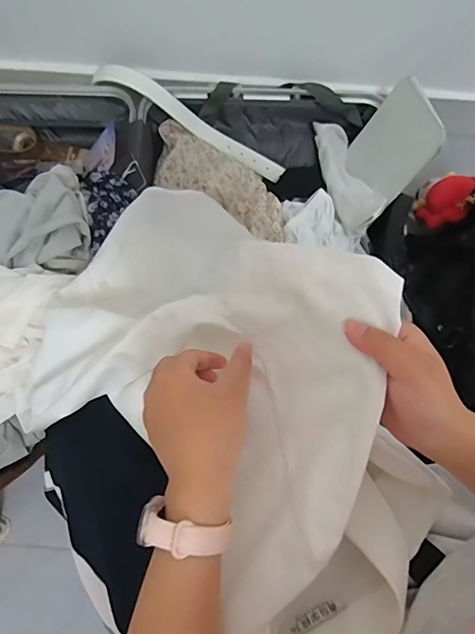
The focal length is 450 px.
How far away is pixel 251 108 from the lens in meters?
0.75

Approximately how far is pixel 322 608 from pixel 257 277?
0.844 feet

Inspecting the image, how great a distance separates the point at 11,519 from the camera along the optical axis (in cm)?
68.8

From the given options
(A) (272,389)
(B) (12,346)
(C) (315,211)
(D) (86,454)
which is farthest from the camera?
(C) (315,211)

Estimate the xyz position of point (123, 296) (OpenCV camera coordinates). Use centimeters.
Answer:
(-14.4, -2.6, 56.0)

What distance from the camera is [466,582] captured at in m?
0.33

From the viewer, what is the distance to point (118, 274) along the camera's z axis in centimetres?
57.7

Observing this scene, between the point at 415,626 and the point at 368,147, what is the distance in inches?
25.21

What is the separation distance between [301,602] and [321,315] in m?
0.22

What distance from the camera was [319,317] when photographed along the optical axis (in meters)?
0.32

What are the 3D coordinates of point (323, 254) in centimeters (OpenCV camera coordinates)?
(6.2, -4.5, 32.1)

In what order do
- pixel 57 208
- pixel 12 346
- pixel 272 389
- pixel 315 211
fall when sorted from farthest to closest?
pixel 315 211 > pixel 57 208 > pixel 12 346 > pixel 272 389

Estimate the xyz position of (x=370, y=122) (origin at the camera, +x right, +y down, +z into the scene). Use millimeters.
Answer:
(214, -313, 717)

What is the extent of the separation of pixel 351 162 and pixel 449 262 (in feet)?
0.77

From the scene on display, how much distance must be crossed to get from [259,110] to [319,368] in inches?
22.56

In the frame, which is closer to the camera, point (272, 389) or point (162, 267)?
point (272, 389)

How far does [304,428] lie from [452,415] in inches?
3.97

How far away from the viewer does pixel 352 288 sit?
0.31 m

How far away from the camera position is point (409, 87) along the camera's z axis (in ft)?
2.10

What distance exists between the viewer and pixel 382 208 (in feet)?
2.05

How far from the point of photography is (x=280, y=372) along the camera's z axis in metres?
0.36

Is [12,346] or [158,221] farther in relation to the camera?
[158,221]
